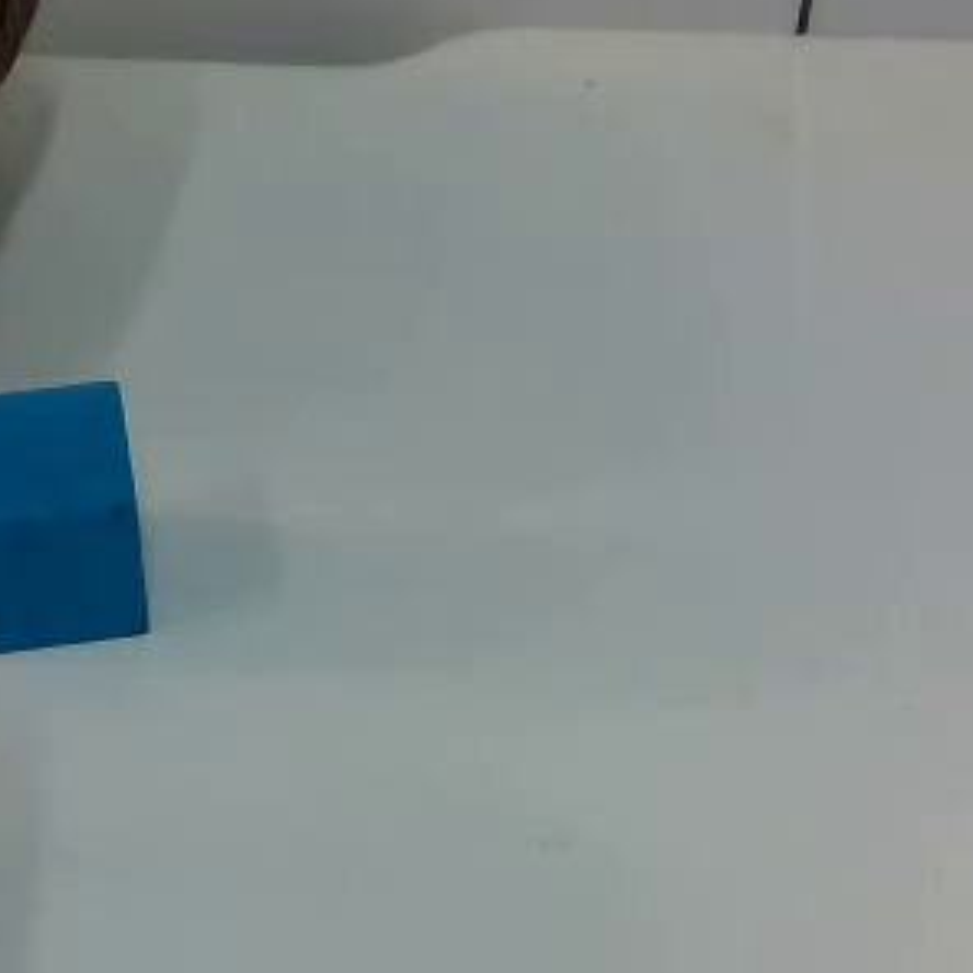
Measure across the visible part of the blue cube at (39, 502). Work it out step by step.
Real span ≈ 6.6 cm
Opposite edges: (26, 391), (57, 642)
Span in the image = sqrt((57 - 26)^2 + (642 - 391)^2) = 253 px
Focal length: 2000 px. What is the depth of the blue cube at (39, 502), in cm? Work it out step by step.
Depth = focal length * real span / span in the image = 2000 * 6.6 / 253 = 52.2 cm
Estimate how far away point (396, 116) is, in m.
0.69
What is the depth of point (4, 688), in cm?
52.9
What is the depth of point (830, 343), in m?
0.60
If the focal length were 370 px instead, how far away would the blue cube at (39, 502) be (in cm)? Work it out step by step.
Depth = focal length * real span / span in the image = 370 * 6.6 / 253 = 9.7 cm
